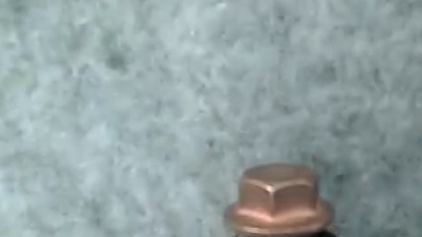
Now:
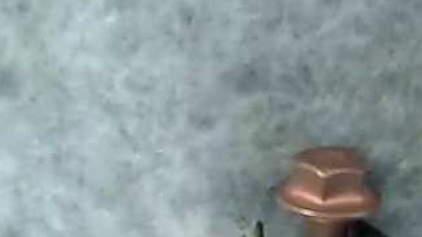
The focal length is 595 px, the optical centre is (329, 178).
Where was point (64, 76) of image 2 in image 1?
[160, 61]
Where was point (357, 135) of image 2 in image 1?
[420, 131]
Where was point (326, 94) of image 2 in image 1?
[391, 93]
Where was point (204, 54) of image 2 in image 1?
[287, 51]
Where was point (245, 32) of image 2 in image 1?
[325, 34]
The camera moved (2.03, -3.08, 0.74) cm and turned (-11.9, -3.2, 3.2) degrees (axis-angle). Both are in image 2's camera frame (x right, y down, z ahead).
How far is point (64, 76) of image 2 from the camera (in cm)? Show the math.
Same point in image 1: (160, 61)
Lens distortion: small
With the camera's turn undone = (160, 61) rotated by (11.9, 3.2, -3.2) degrees = (176, -62)
Disparity in y = -62 - 76 = -138 px
Pixels from centre = -62 - 178 = -240 px
Depth = (focal length * move down - pixels from centre * move ahead) / disparity = (595 * (-3.08) - (-240) * 0.74) / (-138) = (-1832.6 - (-177.6)) / (-138) = -1655 / (-138) = 12.0 cm
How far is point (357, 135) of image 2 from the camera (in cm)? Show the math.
Same point in image 1: (420, 131)
Lens distortion: small
With the camera's turn undone = (420, 131) rotated by (11.9, 3.2, -3.2) degrees = (452, -5)
Disparity in y = -5 - 135 = -140 px
Pixels from centre = -5 - 178 = -183 px
Depth = (focal length * move down - pixels from centre * move ahead) / disparity = (595 * (-3.08) - (-183) * 0.74) / (-140) = (-1832.6 - (-135.42)) / (-140) = -1697.18 / (-140) = 12.1 cm
